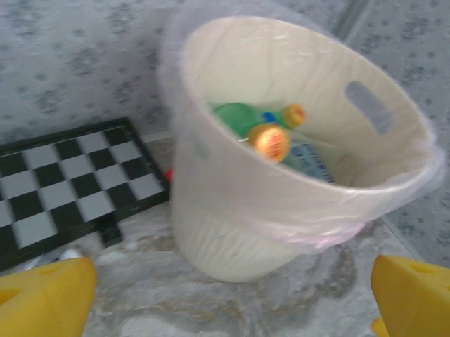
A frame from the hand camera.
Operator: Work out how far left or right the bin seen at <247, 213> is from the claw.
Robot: My estimate is 14 millimetres to the right.
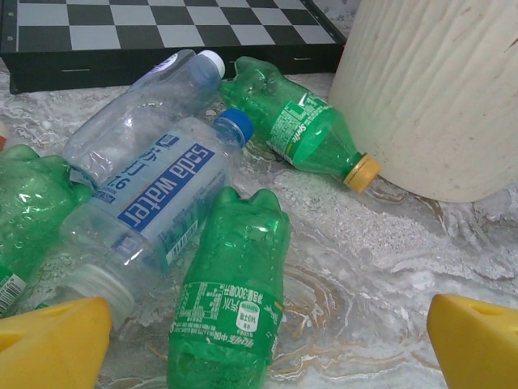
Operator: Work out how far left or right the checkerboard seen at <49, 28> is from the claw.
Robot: My estimate is 197 millimetres to the left.
